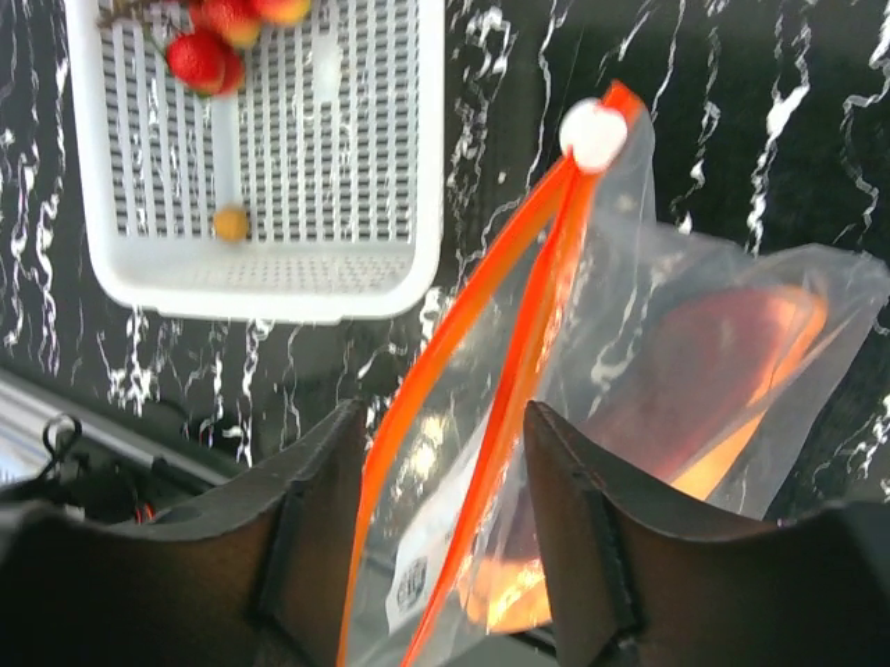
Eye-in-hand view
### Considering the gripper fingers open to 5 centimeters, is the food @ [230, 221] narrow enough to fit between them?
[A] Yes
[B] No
A

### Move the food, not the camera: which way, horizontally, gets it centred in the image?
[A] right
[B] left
A

